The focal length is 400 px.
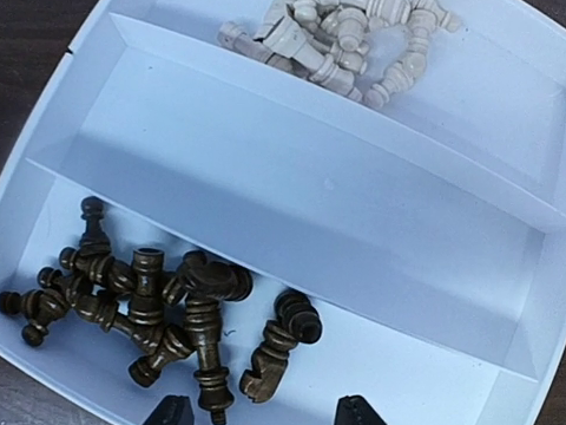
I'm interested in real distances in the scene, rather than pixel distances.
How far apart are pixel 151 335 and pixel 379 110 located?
15.4cm

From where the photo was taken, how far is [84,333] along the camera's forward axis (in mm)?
173

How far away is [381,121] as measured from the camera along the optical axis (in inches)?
6.69

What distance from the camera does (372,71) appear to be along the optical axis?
19.8cm

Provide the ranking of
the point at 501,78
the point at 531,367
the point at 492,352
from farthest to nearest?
the point at 501,78
the point at 492,352
the point at 531,367

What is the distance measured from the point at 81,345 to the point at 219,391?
0.072 metres

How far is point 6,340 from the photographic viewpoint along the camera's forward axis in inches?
5.57

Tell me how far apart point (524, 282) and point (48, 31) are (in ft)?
1.025

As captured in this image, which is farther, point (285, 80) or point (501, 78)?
point (501, 78)

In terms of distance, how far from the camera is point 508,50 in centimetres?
20.9

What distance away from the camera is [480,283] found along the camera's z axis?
19.1cm

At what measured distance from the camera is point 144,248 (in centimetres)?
16.4

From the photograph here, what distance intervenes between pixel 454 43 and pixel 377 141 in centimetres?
8.7

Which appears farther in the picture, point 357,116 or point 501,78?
point 501,78

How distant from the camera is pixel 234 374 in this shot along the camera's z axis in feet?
0.580

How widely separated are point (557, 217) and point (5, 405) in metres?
0.312

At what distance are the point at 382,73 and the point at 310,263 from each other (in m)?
0.106

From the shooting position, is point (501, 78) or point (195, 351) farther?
point (501, 78)

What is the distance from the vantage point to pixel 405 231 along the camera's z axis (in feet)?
0.626

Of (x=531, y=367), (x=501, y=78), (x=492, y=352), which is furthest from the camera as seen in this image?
(x=501, y=78)

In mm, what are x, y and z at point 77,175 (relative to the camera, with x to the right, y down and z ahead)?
(-103, -18, 182)

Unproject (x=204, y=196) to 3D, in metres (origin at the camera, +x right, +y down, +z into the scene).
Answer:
(-0.037, -0.007, 0.186)

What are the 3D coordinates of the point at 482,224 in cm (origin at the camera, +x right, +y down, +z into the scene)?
(10.6, 0.7, 19.5)
